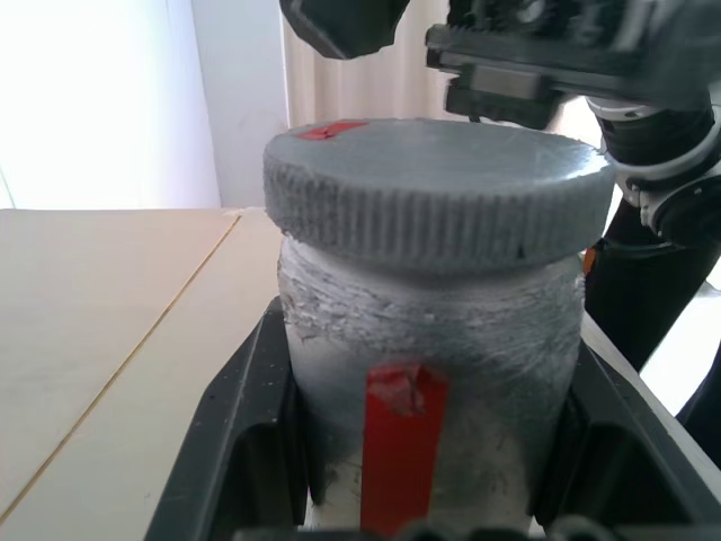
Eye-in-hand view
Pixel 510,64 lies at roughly 11 centimeters from the camera.
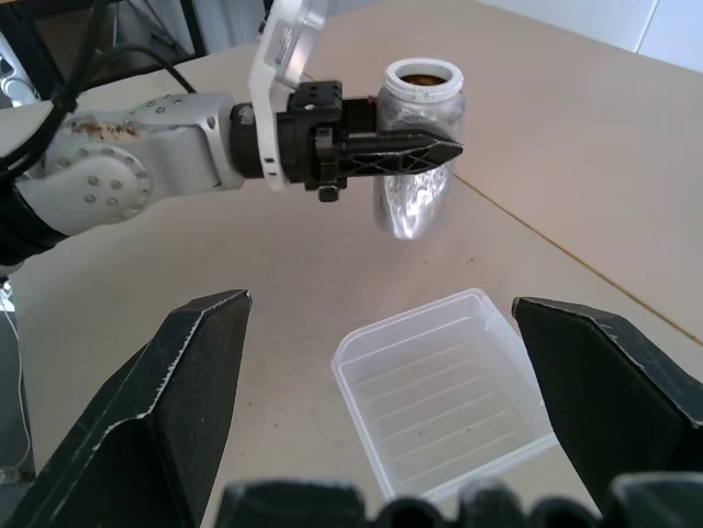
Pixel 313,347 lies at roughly 30 centimeters from the camera.
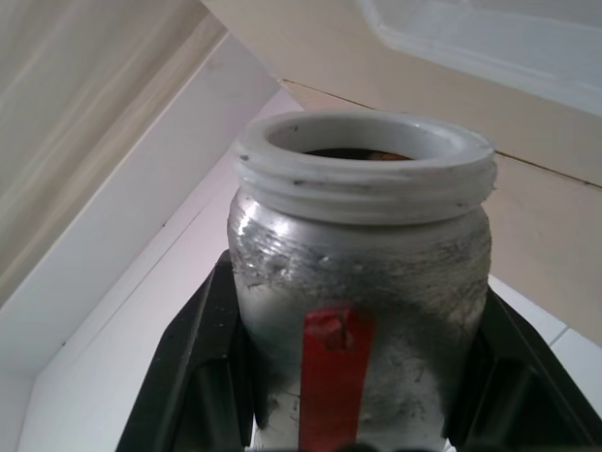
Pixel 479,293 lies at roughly 6 centimeters from the camera.
